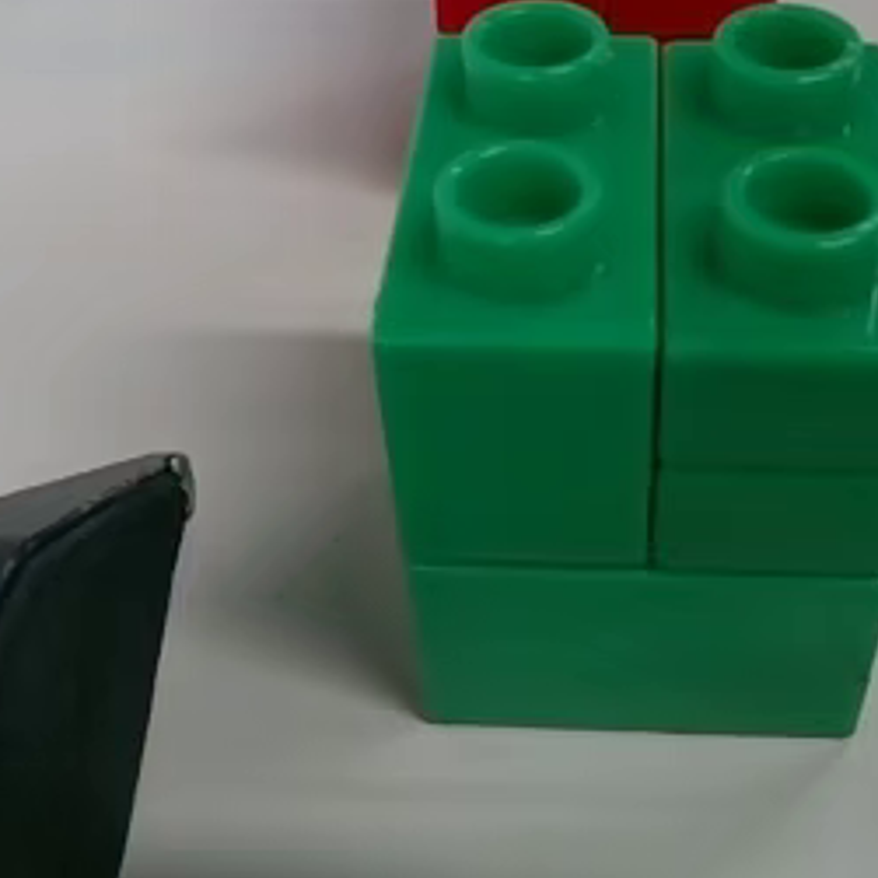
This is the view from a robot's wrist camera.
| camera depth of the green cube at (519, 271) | 3.0 inches |
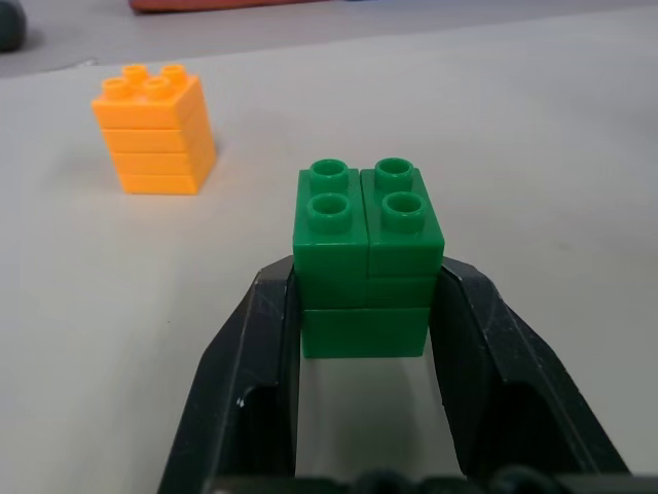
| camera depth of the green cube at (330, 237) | 3.3 inches |
